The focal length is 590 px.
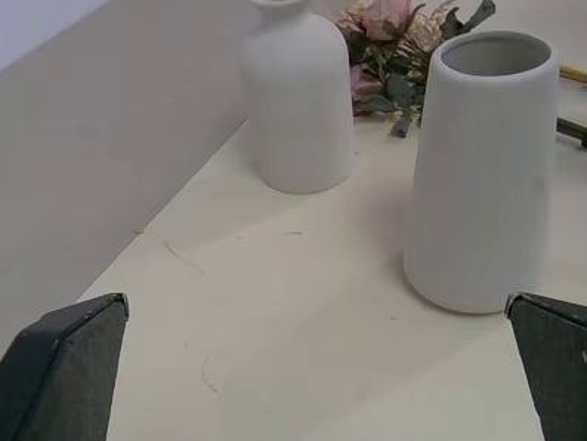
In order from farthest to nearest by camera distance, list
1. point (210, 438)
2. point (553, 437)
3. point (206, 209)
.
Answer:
point (206, 209)
point (210, 438)
point (553, 437)

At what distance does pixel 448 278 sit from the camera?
0.32m

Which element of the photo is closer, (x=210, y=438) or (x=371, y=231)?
(x=210, y=438)

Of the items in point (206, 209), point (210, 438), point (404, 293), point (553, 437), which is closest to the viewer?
point (553, 437)

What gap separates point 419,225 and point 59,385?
0.27m

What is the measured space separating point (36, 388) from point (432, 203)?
263mm

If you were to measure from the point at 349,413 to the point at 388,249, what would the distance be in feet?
0.42

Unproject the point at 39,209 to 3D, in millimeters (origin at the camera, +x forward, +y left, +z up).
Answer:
(482, 214, 9)

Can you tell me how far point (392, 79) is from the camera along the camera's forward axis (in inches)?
19.98

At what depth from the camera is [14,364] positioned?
0.07 meters

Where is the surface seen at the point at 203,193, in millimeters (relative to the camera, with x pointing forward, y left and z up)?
(470, 72, 21)

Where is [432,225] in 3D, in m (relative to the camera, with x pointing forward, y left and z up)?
(0.312, -0.073, -0.003)

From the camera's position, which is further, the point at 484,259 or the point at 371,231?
the point at 371,231

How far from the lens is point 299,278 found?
37.8 centimetres

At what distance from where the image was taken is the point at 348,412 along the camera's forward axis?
11.57 inches

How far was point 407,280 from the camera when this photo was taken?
0.36 m

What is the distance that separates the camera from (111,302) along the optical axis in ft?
0.30

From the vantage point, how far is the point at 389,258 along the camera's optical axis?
0.38m

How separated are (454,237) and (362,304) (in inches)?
2.93

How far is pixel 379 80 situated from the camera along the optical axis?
0.51 meters

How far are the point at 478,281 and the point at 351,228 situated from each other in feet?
0.38

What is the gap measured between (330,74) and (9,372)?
36.3 cm
